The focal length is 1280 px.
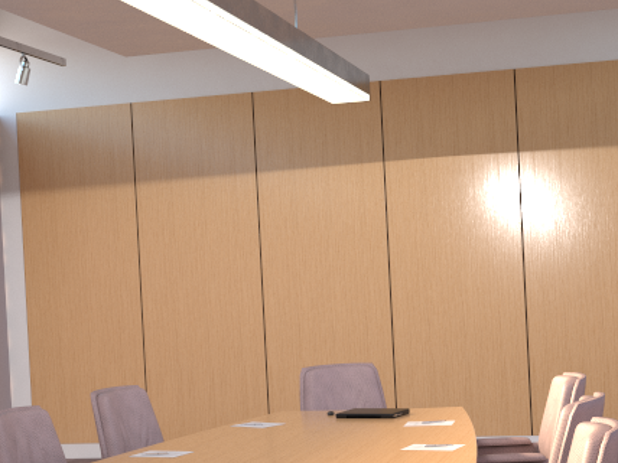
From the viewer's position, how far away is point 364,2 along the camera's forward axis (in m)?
7.66

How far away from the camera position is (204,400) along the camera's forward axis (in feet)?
35.4

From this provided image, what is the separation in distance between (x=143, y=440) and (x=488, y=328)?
13.7 feet

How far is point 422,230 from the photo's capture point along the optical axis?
10343 millimetres

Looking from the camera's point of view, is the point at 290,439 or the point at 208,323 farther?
the point at 208,323

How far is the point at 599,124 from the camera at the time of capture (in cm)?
1000

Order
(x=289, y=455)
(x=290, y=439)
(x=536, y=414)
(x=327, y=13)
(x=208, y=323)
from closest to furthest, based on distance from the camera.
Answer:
1. (x=289, y=455)
2. (x=290, y=439)
3. (x=327, y=13)
4. (x=536, y=414)
5. (x=208, y=323)

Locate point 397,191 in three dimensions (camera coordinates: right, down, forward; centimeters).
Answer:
(72, -33, 1040)

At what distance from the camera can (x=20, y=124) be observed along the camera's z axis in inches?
444

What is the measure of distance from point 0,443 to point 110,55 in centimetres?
603

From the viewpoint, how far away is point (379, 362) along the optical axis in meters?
10.4

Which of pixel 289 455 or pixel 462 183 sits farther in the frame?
pixel 462 183

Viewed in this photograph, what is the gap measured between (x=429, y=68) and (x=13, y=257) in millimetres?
3988

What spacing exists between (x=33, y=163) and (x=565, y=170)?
4.56 metres

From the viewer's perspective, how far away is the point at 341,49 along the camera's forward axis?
1055 cm

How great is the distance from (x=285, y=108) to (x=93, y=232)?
2.00 m

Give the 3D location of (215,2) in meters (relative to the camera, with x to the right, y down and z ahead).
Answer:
(-0.32, -0.78, 4.40)

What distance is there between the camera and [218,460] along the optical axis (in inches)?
206

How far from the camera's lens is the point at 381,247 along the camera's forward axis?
10.4 meters

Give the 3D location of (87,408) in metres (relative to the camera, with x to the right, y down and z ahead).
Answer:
(-1.92, 1.54, 11.06)

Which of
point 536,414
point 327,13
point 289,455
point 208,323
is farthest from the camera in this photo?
point 208,323

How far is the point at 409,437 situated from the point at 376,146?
5078mm

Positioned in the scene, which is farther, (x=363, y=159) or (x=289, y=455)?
(x=363, y=159)
